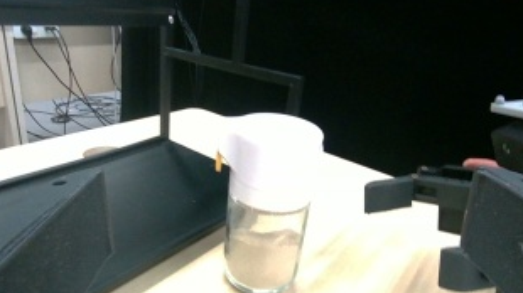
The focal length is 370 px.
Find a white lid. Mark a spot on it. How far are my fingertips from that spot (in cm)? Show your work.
Where the fingertips would meet: at (287, 176), depth ≈ 11.4 cm
White lid: at (272, 142), depth ≈ 21.9 cm
Ahead = object depth - fingertip depth = 21.9 - 11.4 = 10.5 cm
Right of the fingertips ≈ 0.0 cm
Down from the fingertips ≈ -1.3 cm
Distance = sqrt(ahead^2 + right^2 + down^2) = sqrt(10.5^2 + 0.0^2 + (-1.3)^2) = 10.6 cm
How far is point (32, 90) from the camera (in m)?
1.499
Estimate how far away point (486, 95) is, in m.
0.951
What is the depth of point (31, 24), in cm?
31.4
